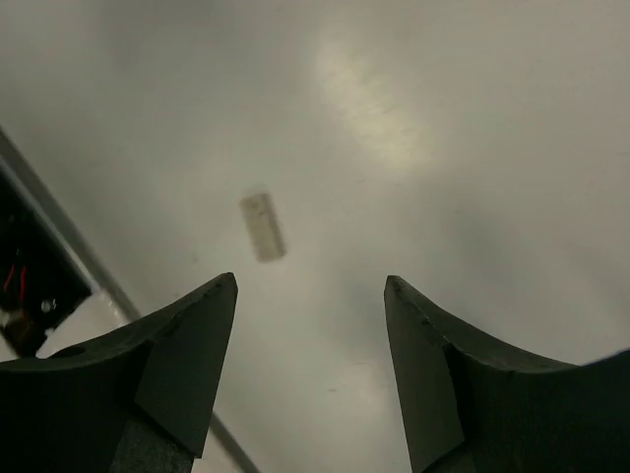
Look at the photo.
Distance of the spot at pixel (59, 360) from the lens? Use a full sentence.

The spot at pixel (59, 360) appears at a camera distance of 68 millimeters.

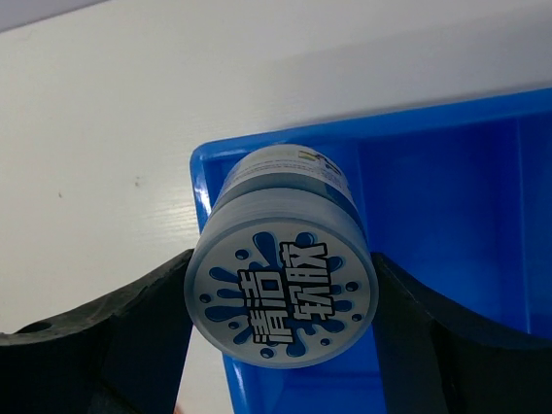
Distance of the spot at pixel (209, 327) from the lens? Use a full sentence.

The spot at pixel (209, 327) appears at a camera distance of 132 millimeters.

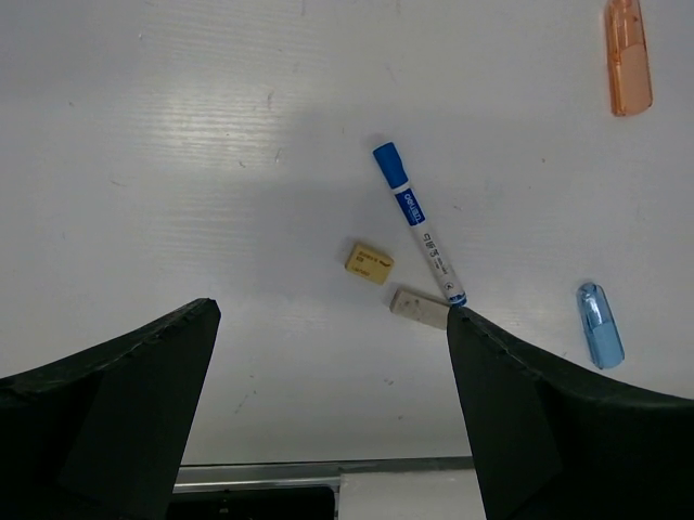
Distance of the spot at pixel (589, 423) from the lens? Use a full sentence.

The spot at pixel (589, 423) appears at a camera distance of 63 millimeters.

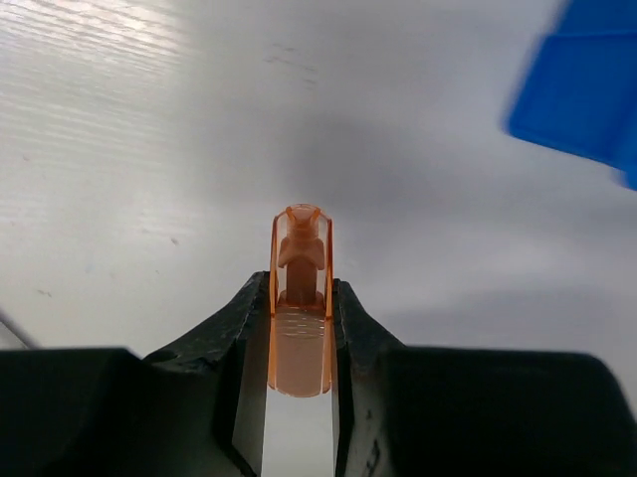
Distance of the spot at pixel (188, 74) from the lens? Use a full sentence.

The spot at pixel (188, 74) appears at a camera distance of 182 millimeters.

